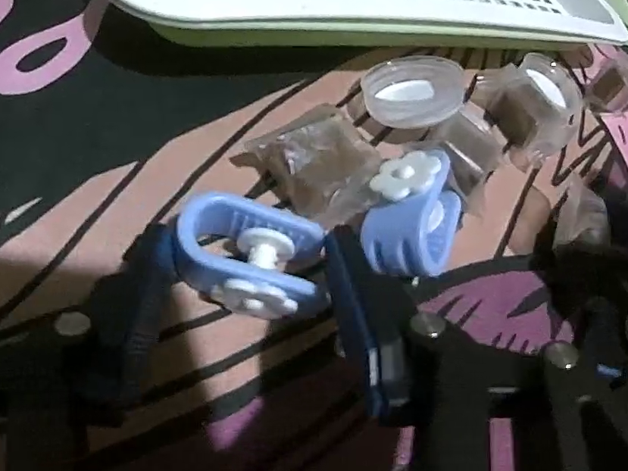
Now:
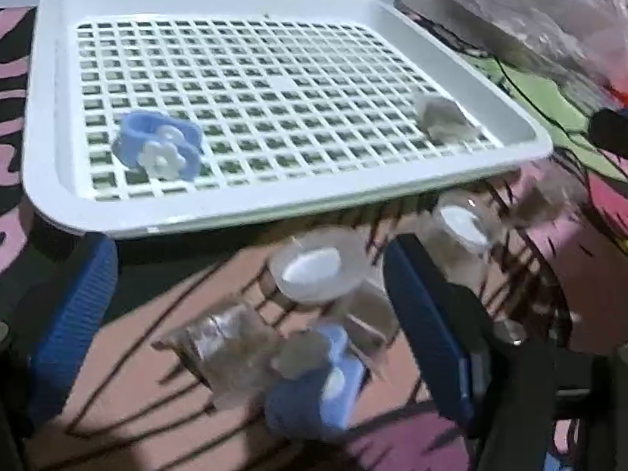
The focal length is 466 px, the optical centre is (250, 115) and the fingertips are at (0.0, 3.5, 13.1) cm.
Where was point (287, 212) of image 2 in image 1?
[383, 28]
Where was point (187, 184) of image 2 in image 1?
out of view
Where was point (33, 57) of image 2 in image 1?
out of view
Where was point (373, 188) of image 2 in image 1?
[467, 21]
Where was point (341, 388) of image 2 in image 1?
[440, 221]
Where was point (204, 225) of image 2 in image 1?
[296, 27]
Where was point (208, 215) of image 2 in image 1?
[302, 16]
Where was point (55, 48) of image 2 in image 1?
out of view
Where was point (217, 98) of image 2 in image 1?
out of view
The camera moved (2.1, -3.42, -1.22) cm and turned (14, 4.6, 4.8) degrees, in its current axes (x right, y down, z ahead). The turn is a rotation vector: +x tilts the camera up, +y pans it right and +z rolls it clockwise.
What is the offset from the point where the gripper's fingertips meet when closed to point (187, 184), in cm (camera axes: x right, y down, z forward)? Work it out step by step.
In image 1: out of view, so can't triangulate
Estimated depth ≈ 21.8 cm
Right of the camera = (x - centre x) × depth / focal length = (187 - 250) × 21.8 / 466 = -2.9 cm
Down from the camera = (y - centre y) × depth / focal length = (184 - 115) × 21.8 / 466 = 3.2 cm
Offset = (right, down, depth) - fingertips = (-2.9, 3.2, 21.8) - (0.0, 3.5, 13.1) = (-2.9, -0.3, 8.7) cm
Between the fingers? no
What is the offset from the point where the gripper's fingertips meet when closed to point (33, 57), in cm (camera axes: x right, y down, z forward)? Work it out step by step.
In image 1: out of view, so can't triangulate
Estimated depth ≈ 24.6 cm
Right of the camera ≈ -12.4 cm
Down from the camera ≈ -3.4 cm
Offset = (right, down, depth) - fingertips = (-12.4, -3.4, 24.6) - (0.0, 3.5, 13.1) = (-12.4, -6.9, 11.5) cm
Between the fingers? no
